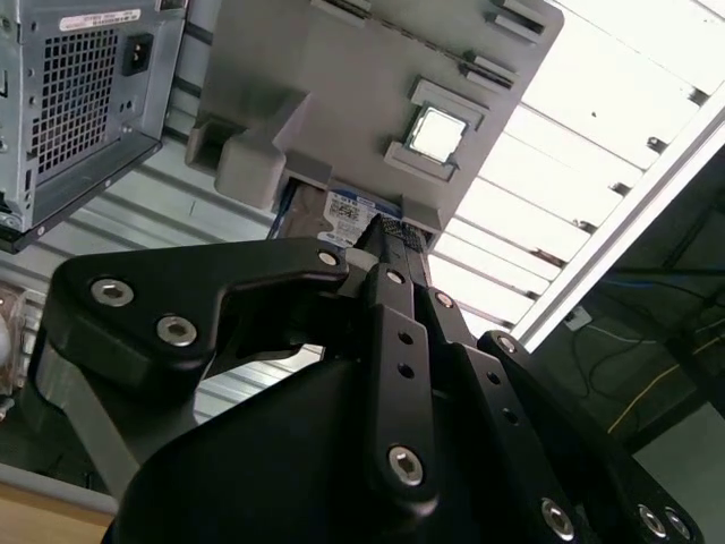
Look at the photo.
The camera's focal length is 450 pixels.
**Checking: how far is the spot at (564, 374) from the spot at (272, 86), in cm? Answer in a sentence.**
The Euclidean distance from the spot at (564, 374) to the spot at (272, 86) measures 156.9 cm.

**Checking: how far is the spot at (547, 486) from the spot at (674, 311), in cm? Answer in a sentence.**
The Euclidean distance from the spot at (547, 486) to the spot at (674, 311) measures 161.8 cm.

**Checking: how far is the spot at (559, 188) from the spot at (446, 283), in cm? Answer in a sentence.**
The Euclidean distance from the spot at (559, 188) to the spot at (446, 283) measures 12.7 cm.

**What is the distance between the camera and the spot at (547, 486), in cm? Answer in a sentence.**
In this image, the depth of the spot at (547, 486) is roughly 7.0 cm.

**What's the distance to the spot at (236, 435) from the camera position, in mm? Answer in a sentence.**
Along the camera's viewing axis, the spot at (236, 435) is 64 mm out.

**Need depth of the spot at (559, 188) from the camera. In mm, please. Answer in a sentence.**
The camera is separated from the spot at (559, 188) by 369 mm.

